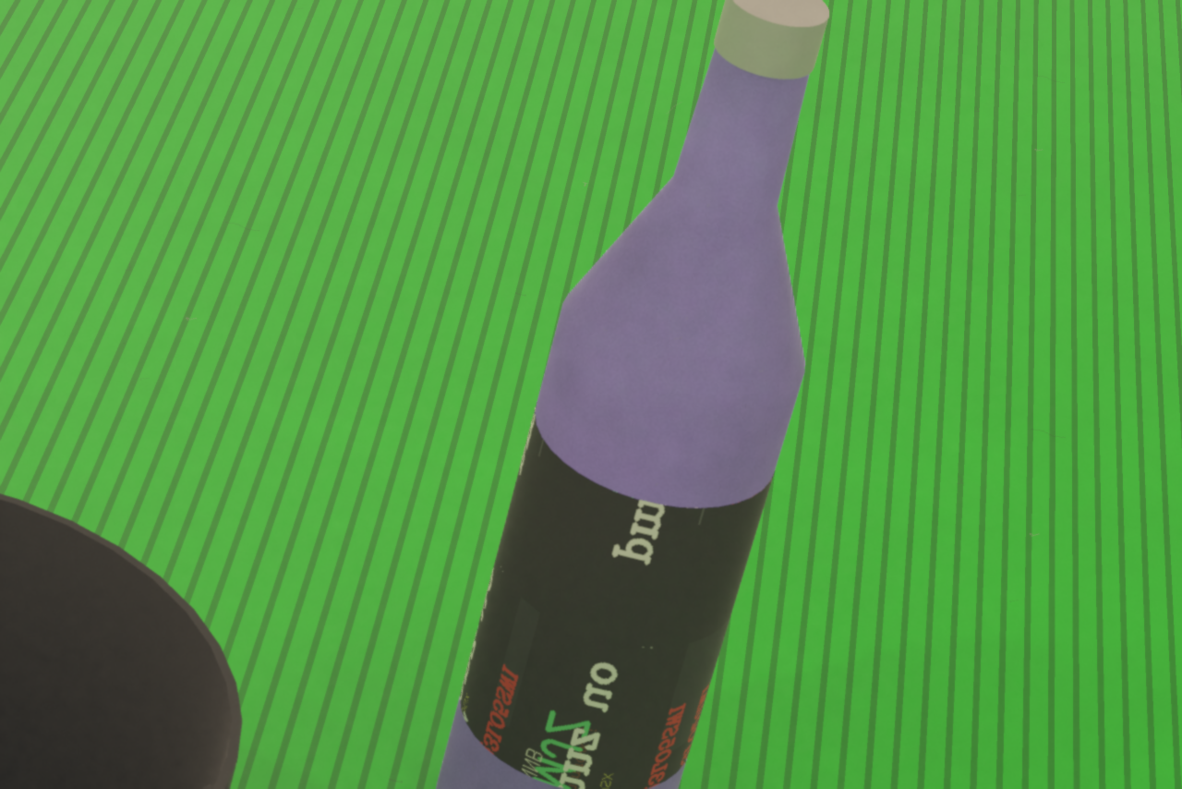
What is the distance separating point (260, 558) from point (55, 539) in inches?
8.42

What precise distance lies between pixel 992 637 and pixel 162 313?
1.110 ft

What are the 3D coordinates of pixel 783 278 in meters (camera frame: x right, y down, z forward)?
(0.057, -0.034, 1.133)

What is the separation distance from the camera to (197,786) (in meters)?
1.096

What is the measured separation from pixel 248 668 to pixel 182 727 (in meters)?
0.172

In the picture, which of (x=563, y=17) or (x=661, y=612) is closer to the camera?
(x=661, y=612)

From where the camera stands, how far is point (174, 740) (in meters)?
1.112

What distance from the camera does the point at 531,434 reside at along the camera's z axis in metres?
1.168

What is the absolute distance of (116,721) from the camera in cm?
113.6

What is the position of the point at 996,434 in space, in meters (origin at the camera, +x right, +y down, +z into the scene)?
(0.162, 0.016, 1.526)

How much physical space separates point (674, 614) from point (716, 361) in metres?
0.089

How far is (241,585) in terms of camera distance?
1.319 meters

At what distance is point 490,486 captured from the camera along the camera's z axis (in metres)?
1.408

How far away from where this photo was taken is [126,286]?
146.8cm

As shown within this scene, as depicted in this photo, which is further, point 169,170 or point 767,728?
point 169,170

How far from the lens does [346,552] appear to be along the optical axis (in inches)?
53.18

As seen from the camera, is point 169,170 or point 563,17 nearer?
point 169,170
